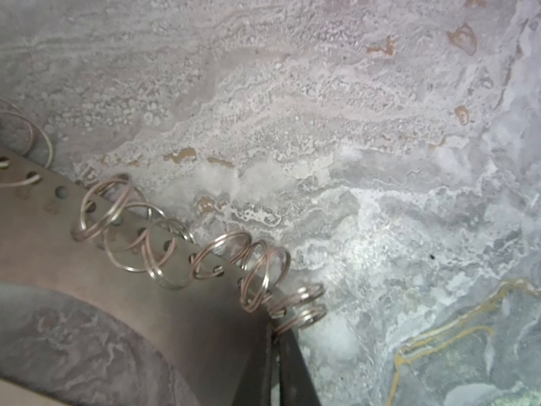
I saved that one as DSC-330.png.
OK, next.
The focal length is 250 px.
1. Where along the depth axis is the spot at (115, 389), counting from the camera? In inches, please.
3.7 inches
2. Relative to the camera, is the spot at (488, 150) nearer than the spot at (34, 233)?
No
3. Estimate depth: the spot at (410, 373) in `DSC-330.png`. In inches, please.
4.4 inches
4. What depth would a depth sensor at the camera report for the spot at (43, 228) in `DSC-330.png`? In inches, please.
3.5 inches
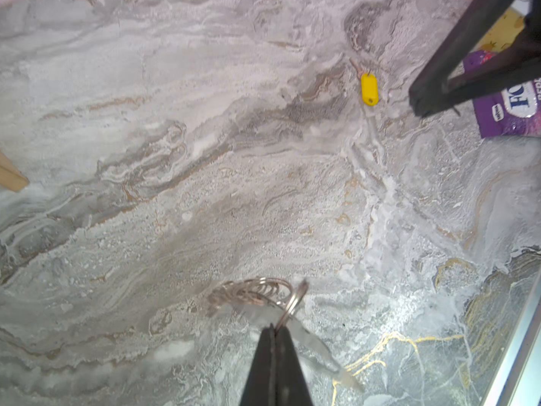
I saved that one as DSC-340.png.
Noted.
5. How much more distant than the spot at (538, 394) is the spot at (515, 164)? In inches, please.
3.2 inches
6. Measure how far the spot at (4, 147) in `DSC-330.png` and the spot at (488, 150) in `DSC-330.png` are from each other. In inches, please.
7.7 inches
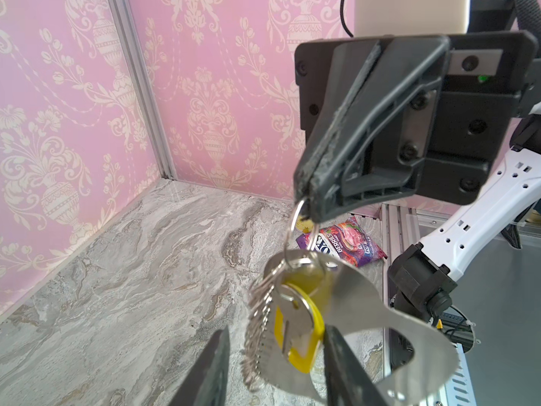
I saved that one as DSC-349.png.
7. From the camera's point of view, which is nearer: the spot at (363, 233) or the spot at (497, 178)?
The spot at (497, 178)
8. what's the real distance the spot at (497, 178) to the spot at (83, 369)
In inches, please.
28.0 inches
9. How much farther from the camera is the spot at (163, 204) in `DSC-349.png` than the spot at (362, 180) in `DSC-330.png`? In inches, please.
25.9 inches
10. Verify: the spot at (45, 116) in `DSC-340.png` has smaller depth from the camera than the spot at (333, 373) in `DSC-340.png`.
No
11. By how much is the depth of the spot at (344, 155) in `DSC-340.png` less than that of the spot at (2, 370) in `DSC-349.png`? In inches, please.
5.8 inches
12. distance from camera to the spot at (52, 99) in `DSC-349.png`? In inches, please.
21.9 inches
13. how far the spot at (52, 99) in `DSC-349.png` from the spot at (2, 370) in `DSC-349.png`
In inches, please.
19.1 inches
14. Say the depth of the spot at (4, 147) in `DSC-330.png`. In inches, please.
3.4 inches
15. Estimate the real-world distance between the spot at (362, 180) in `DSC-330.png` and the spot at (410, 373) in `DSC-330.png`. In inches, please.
3.2 inches
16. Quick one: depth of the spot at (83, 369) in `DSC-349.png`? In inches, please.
17.6 inches
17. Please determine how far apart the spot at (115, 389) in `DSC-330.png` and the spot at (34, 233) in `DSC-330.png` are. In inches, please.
2.3 inches
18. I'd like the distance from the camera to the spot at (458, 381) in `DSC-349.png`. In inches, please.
15.9 inches
